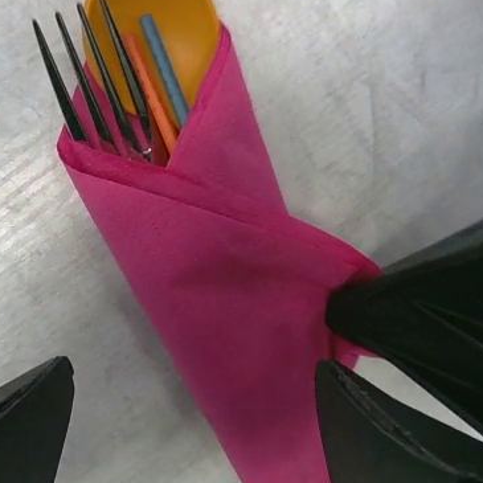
| lateral gap to the orange spoon @ (183, 19) (mm; use signs: + is right) | -6 |
| the orange spoon @ (183, 19) z distance from camera (mm) | 159 |
